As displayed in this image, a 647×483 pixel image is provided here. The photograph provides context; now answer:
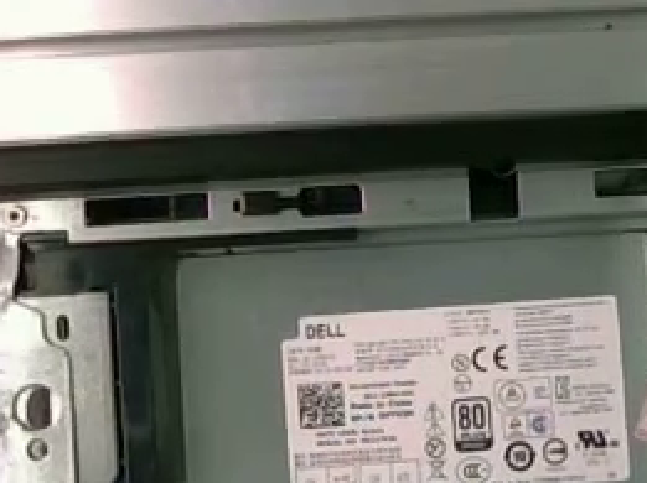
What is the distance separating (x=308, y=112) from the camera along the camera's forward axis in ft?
1.267

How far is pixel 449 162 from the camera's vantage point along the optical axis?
0.700ft

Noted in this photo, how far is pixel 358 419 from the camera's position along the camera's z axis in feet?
0.727

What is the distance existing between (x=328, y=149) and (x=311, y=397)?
0.056m

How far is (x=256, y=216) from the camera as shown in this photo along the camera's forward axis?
8.49 inches

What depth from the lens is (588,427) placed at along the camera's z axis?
219mm

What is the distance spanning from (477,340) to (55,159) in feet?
0.330

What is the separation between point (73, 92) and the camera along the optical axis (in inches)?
15.36

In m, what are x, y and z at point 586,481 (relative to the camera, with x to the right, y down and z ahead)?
(0.060, 0.055, 0.218)

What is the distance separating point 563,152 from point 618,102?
184 millimetres

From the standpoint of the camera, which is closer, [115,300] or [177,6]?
[115,300]

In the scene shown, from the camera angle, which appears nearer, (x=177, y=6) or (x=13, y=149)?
(x=13, y=149)

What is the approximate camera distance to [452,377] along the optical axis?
221 mm

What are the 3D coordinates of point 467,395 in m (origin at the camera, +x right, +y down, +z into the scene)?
(0.033, 0.035, 0.221)

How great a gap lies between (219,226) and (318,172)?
0.081ft

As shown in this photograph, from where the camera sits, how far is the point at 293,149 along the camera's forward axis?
214mm

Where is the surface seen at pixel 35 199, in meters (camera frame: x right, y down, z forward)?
(-0.062, -0.009, 0.218)

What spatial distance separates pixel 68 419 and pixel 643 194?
0.134 m

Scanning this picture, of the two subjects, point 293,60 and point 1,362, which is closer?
point 1,362

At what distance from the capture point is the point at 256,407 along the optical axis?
0.730 feet

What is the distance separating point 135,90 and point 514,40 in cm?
14.9
